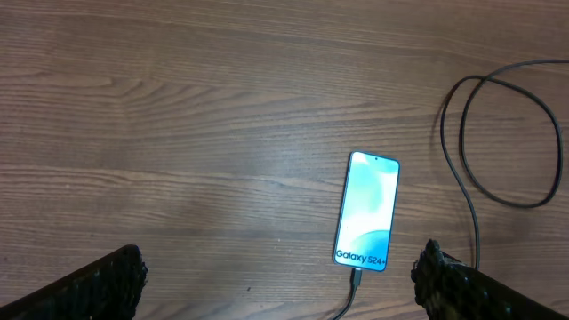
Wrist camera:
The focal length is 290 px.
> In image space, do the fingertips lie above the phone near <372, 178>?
no
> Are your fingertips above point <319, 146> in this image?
no
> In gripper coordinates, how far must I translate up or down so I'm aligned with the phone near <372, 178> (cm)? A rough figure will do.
down: 13 centimeters
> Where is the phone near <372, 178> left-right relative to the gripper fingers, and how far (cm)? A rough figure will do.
right: 12 centimeters
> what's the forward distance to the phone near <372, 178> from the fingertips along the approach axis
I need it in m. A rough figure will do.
0.29 meters
